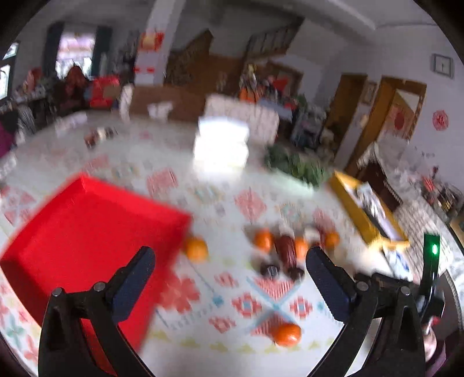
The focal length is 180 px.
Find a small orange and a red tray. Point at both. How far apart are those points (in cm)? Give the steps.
Small orange: pixel (195, 245), depth ~ 20.9 cm
Red tray: pixel (90, 229), depth ~ 19.6 cm
Offset in the image plane ~ 16.0 cm
Depth offset = 20.9 - 19.6 = 1.3 cm
Straight-line distance = sqrt(offset in the image plane**2 + depth offset**2) = sqrt(16.0**2 + 1.3**2) = 16.1 cm
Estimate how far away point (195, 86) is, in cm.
307.2
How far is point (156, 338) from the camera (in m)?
0.125
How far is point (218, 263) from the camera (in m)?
0.225
